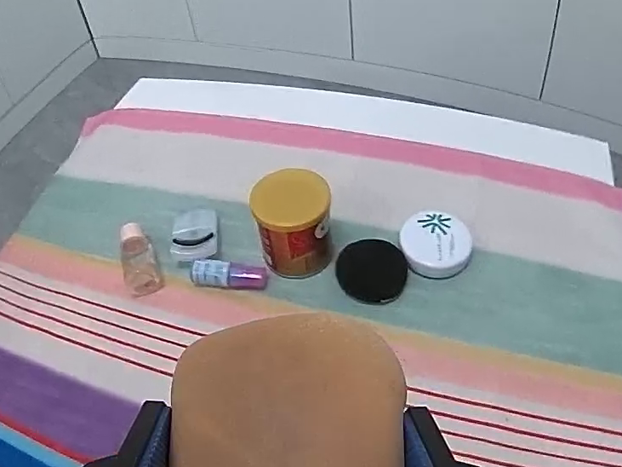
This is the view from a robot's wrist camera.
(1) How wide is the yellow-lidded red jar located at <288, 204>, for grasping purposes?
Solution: around 2.0 in
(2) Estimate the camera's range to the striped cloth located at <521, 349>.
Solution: around 13.3 in
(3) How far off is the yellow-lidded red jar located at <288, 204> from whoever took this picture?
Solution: around 14.2 in
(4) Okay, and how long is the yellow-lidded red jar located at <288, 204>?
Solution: around 3.1 in
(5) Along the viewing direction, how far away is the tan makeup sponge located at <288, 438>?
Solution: around 4.3 in
